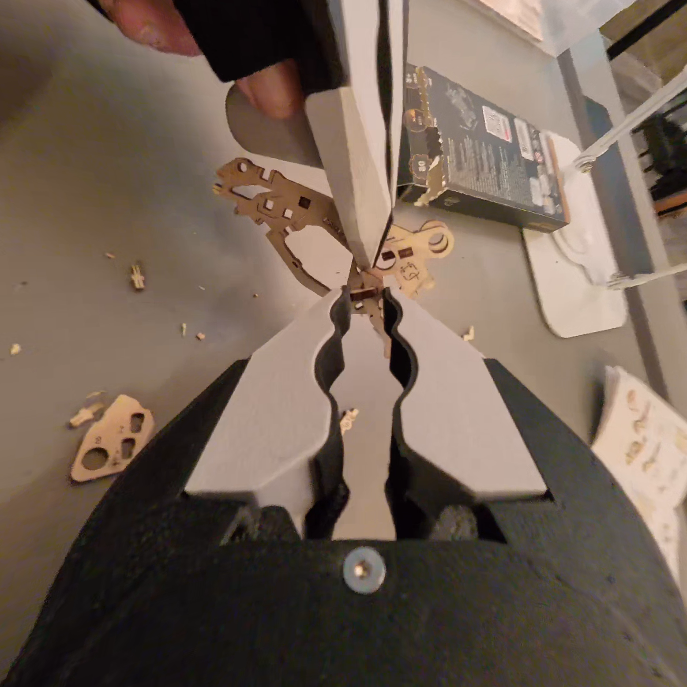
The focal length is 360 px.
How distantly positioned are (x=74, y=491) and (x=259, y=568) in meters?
0.129

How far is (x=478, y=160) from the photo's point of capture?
0.255 m

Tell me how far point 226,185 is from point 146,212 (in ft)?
0.172

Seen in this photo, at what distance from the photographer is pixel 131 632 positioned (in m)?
0.048

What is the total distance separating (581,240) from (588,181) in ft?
0.349

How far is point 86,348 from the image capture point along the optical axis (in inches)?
5.98

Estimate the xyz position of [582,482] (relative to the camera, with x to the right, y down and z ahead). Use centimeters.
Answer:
(4.4, 2.5, 6.3)

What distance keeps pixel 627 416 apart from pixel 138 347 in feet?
1.286

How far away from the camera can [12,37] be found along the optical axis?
156 millimetres

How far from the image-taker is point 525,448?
0.229 feet

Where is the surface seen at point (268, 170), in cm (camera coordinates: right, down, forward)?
(-4.2, -10.0, 20.3)

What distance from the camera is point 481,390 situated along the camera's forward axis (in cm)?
8.3

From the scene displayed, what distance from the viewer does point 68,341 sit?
15.0cm

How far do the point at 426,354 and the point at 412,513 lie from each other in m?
0.146

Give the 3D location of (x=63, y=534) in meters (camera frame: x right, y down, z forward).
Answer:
(-0.099, 0.068, 0.141)

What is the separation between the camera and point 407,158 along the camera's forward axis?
22.7 cm

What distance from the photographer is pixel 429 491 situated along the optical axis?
7.1 cm

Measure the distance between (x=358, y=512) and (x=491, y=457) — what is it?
14.5cm
